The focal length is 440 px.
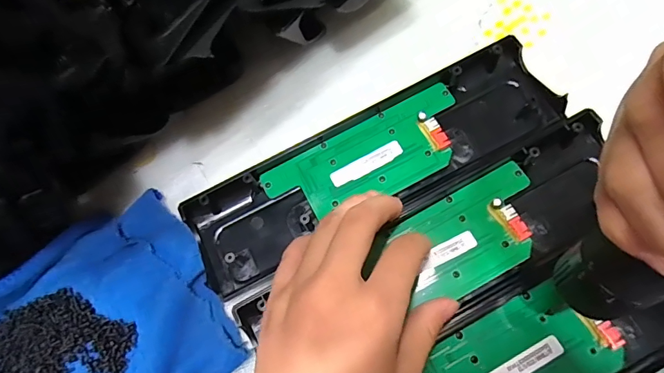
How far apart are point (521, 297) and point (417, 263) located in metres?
0.077

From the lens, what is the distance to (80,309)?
0.276 meters

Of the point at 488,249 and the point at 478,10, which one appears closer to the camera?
the point at 488,249

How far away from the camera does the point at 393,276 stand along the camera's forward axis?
0.642 ft

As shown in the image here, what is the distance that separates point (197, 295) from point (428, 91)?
0.200m

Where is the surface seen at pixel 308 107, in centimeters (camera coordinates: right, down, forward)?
(-1.7, -5.7, 31.6)

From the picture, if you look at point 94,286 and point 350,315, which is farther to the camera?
point 94,286

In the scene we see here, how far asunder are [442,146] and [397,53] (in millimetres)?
89

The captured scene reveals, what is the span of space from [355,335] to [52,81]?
171 mm

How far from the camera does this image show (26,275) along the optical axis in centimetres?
27.6

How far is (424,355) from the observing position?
213 millimetres

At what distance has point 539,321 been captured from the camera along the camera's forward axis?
0.238m

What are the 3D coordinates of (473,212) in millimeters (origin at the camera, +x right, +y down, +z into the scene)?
(85, 15, 262)

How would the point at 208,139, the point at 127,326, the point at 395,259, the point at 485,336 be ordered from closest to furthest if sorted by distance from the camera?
the point at 395,259 < the point at 485,336 < the point at 127,326 < the point at 208,139

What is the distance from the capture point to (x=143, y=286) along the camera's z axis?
0.278m

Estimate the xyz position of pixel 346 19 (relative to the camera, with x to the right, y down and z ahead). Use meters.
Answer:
(0.011, -0.126, 0.331)

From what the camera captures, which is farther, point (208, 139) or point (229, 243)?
point (208, 139)

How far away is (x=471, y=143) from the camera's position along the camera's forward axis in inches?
11.21

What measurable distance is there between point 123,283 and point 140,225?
39 mm

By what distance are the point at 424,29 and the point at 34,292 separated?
321 millimetres

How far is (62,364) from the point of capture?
26.8 cm

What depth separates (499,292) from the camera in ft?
0.809

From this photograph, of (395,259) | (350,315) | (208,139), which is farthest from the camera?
(208,139)
